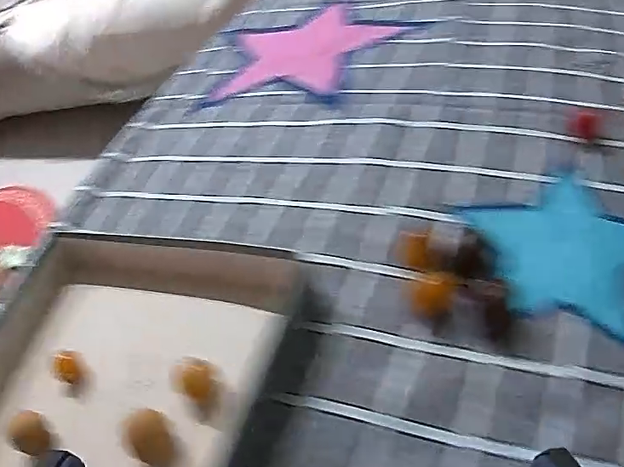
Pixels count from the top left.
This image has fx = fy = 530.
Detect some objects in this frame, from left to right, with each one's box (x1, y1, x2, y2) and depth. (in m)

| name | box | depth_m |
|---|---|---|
| small orange fruit | [52, 350, 87, 390] | 0.292 |
| small orange fruit | [398, 228, 432, 271] | 0.266 |
| small orange fruit | [409, 272, 456, 321] | 0.248 |
| red cherry tomato | [570, 109, 602, 145] | 0.284 |

